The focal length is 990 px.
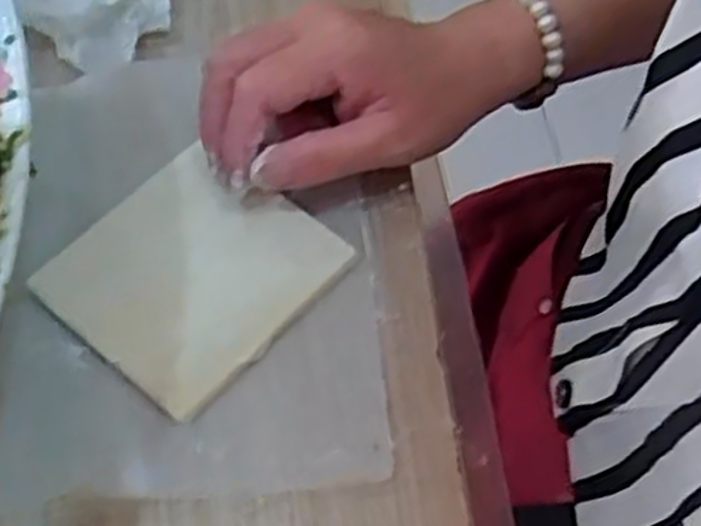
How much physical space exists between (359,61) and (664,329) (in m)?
0.153

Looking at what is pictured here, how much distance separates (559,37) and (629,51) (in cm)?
5.9

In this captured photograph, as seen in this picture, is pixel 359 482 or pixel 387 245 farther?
pixel 387 245

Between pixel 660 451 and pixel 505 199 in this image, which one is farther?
pixel 505 199

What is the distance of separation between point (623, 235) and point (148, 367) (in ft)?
0.647

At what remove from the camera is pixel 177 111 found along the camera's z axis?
448mm

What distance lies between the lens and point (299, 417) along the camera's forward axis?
379 mm

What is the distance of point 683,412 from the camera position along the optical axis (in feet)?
1.081

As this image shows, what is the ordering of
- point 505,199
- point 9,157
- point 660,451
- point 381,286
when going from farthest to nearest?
1. point 505,199
2. point 381,286
3. point 660,451
4. point 9,157

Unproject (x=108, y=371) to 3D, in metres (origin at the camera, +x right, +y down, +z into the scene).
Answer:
(-0.095, 0.043, 0.385)

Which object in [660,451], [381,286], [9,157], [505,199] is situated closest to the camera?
[9,157]

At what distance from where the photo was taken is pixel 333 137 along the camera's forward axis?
395 millimetres

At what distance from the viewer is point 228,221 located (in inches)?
16.39

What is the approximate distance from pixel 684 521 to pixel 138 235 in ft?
0.785

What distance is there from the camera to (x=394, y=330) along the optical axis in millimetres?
394

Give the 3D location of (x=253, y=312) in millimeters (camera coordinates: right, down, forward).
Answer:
(-39, 20, 393)

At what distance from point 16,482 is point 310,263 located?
0.141 m

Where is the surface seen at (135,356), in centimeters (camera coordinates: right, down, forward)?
(-8.4, 3.7, 38.7)

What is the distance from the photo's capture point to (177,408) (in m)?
0.374

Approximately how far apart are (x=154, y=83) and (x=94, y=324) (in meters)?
0.124

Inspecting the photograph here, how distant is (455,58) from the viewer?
413mm

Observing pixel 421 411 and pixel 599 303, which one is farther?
pixel 599 303

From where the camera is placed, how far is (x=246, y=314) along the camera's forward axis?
39.2cm
